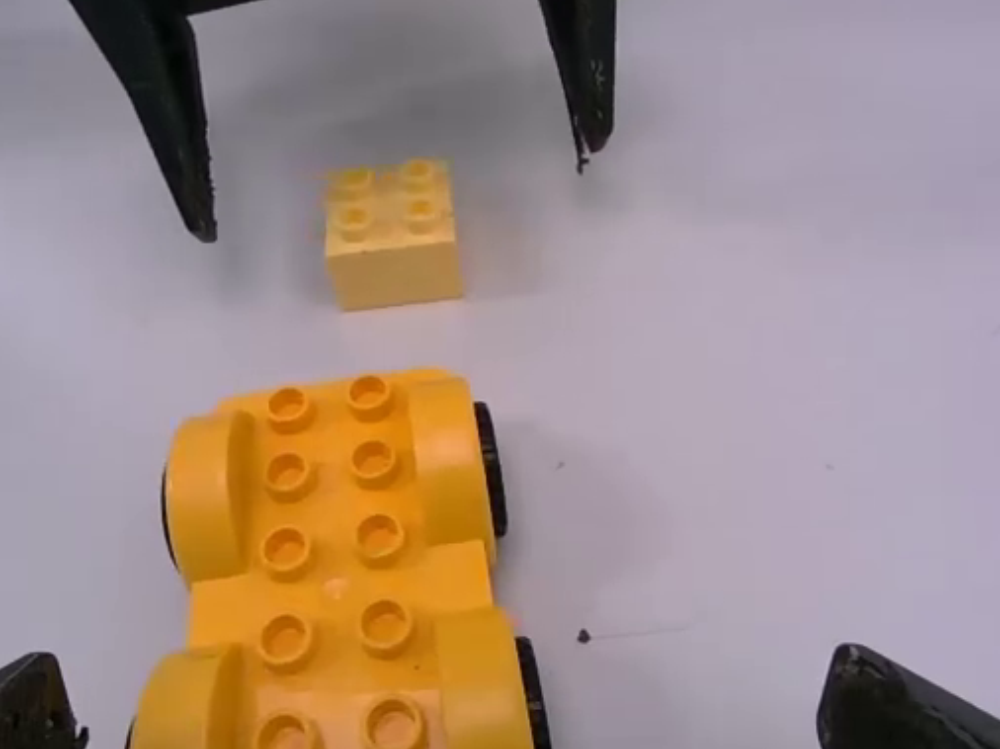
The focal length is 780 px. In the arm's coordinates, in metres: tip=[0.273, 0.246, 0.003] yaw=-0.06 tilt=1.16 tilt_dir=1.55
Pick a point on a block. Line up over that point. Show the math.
Block: pixel (392, 218)
Going straight down, the gripper lands at: (455, 728)
Gap right in the picture ~ -0.016 m
Gap up in the picture ~ 0.126 m
Picture right, in the arm's axes = (cos(yaw), sin(yaw)) = (cos(-0.06), sin(-0.06)) = (0.998, -0.060)
Picture up, in the arm's axes = (-sin(yaw), cos(yaw)) = (0.060, 0.998)
Move = gap right * picture right + gap up * picture up = -0.016 * (0.998, -0.060) + 0.126 * (0.060, 0.998) = (-0.008, 0.127) m
New position = tip + move = (0.273, 0.246) + (-0.008, 0.127) = (0.265, 0.373) m
Length of the move = sqrt((-0.008)**2 + 0.127**2) = 0.127 m
Lined up before moving (within 0.02 m)? 0.127 >= 0.02, so no
